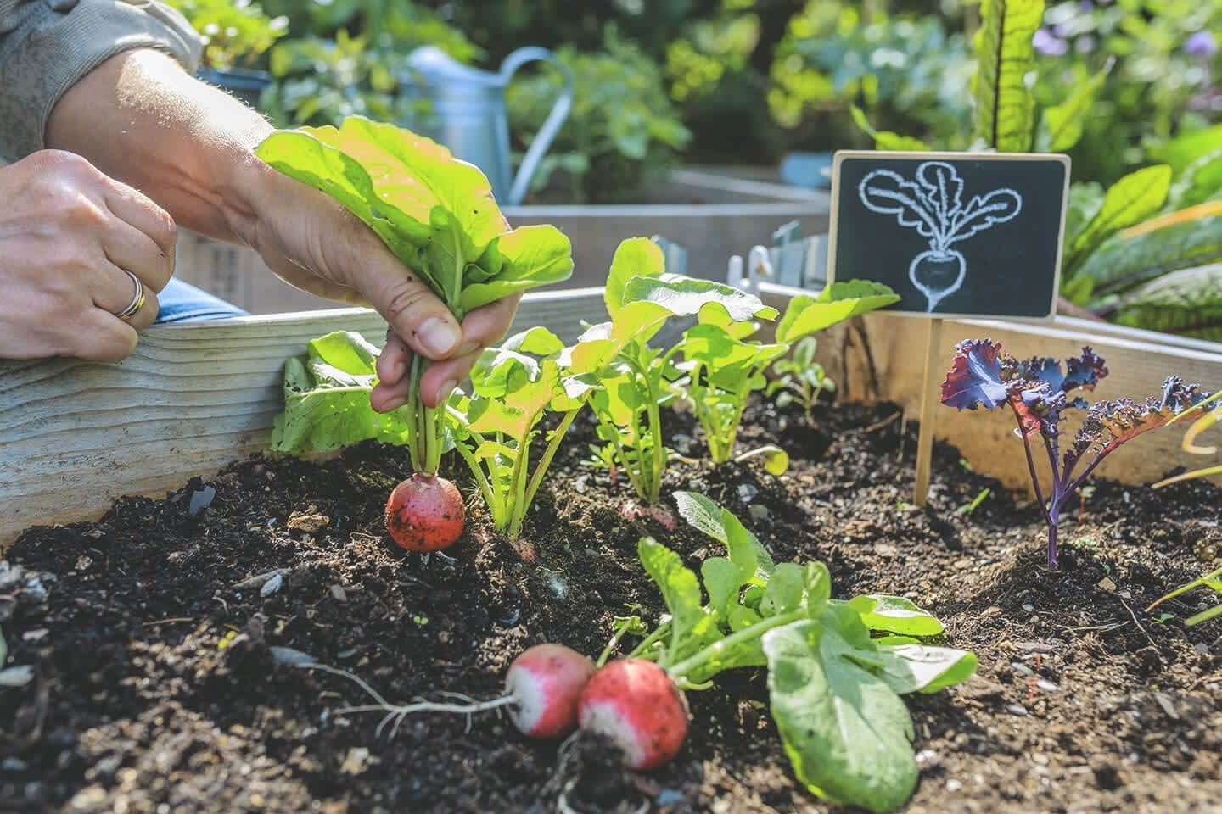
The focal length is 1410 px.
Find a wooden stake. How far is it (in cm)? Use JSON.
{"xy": [927, 413], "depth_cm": 73.7}
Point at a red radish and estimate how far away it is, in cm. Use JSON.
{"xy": [636, 711], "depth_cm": 50.0}
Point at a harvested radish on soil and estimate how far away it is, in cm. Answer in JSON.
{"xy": [524, 694], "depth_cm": 51.6}
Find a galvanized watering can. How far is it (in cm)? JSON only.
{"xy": [484, 114], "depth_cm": 122.2}
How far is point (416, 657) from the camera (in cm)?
54.7
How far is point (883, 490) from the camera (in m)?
0.767
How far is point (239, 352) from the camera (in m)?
0.663
